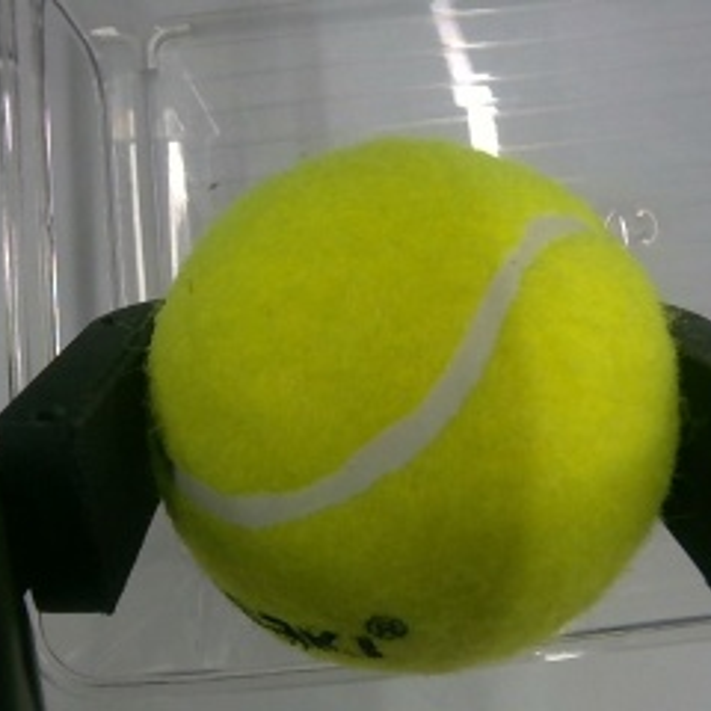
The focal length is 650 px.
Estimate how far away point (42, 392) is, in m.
0.075
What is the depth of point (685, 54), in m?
0.186
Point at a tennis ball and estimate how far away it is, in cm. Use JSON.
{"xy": [413, 377], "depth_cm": 6.5}
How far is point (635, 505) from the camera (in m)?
0.071
